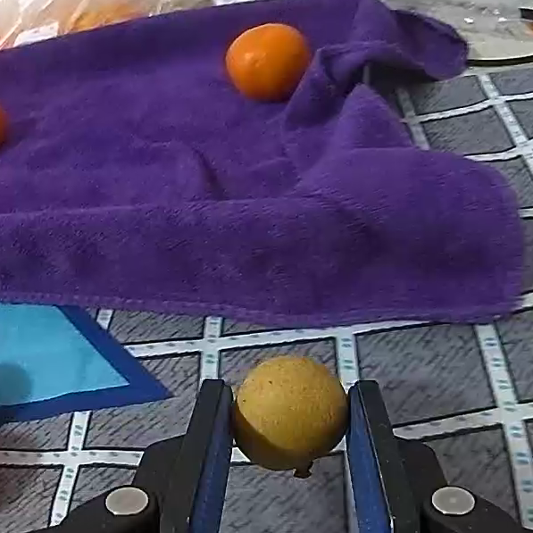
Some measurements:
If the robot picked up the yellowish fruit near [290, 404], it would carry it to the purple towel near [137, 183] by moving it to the left in the frame.
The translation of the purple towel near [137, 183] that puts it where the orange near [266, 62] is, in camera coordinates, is 5.6 cm right, 6.1 cm up and 1.8 cm forward.
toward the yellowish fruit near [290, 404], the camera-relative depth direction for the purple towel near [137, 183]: closer
